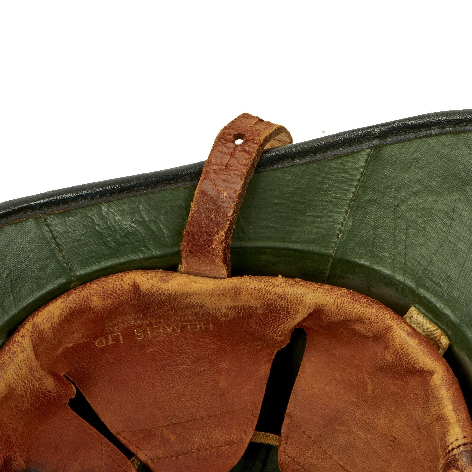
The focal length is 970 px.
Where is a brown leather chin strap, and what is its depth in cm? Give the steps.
Pixel: (225, 192)
Endpoints: (191, 274), (255, 117)
Size in pixels = sqrt((255 - 191)^2 + (274 - 117)^2) = 170 px
True size: about 6.0 cm
Distance from the camera = focal length * true size / size in pixels = 970 * 6.0 / 170 = 34.2 cm
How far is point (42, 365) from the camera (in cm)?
35.5
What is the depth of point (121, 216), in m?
0.35
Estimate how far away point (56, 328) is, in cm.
35.1
